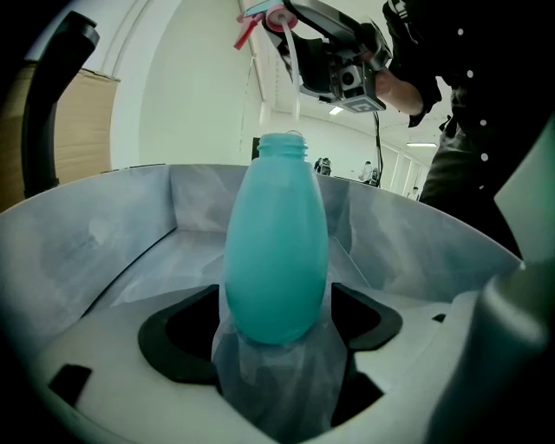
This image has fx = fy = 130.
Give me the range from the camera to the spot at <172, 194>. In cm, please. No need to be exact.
22
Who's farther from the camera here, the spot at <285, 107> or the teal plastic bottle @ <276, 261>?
spot at <285, 107>
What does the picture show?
An open bottle stands in front of the gripper while a person holds a device with a spray nozzle above it.
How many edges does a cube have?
12 edges
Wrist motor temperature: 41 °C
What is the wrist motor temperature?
41 °C
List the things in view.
teal bottle, spray nozzle, handheld device, person, gripper
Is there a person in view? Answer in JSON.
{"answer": "yes"}
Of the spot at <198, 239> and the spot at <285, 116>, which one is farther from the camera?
spot at <285, 116>
